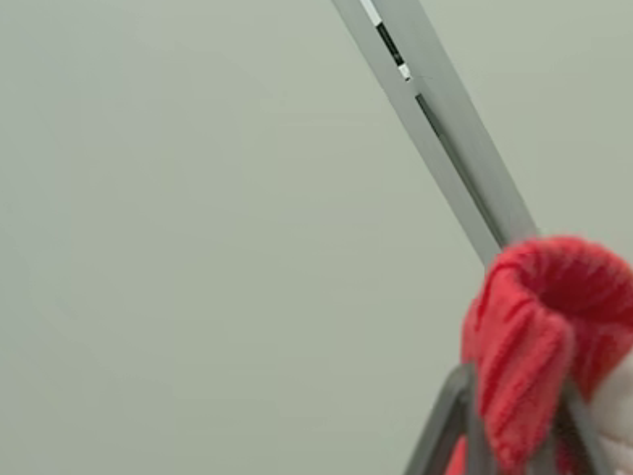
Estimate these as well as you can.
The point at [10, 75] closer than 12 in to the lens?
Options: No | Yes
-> No
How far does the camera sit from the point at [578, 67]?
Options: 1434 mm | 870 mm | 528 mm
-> 870 mm
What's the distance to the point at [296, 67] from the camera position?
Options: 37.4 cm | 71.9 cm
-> 71.9 cm
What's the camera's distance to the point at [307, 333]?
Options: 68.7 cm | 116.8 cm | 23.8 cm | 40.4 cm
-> 68.7 cm
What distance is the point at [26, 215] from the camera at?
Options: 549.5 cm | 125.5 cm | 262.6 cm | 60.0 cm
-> 60.0 cm
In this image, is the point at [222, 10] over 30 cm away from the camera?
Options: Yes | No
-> Yes
